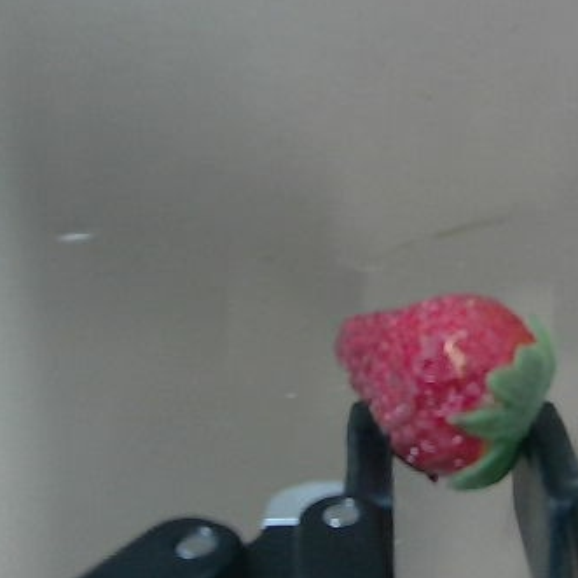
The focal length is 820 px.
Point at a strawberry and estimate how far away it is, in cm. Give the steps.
Pixel: (449, 372)
Endpoints: (398, 456), (474, 296)
Size in the image = sqrt((474 - 398)^2 + (456 - 296)^2) = 177 px
Actual size ≈ 3.1 cm
Distance from the camera = focal length * actual size / size in the image = 820 * 3.1 / 177 = 14.4 cm
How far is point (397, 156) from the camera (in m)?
0.17
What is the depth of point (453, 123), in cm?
16.2
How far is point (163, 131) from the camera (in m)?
0.16
